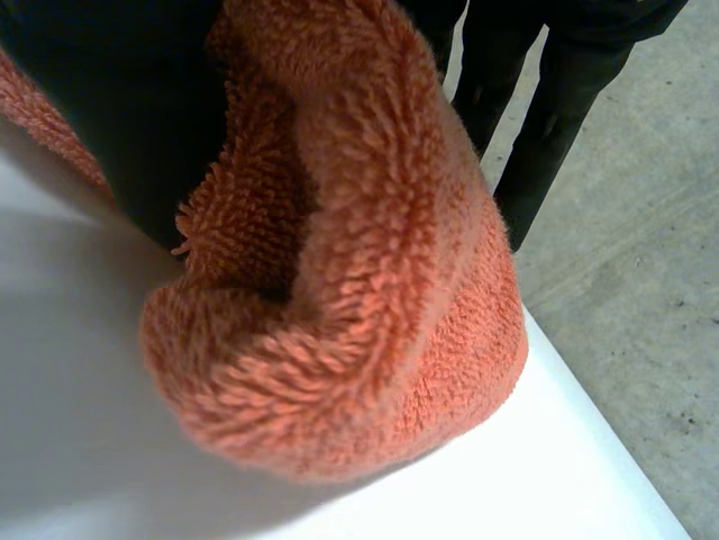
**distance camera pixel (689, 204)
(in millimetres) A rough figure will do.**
Somewhere near 540 millimetres.

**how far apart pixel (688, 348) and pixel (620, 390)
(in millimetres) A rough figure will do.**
The distance is about 91 millimetres.

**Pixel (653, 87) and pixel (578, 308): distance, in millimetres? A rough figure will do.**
My estimate is 311 millimetres.

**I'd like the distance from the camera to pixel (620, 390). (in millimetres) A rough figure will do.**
550 millimetres, roughly.

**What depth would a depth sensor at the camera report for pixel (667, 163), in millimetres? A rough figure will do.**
About 560 millimetres.

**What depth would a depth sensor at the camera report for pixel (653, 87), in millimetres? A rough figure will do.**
The depth is 582 millimetres.

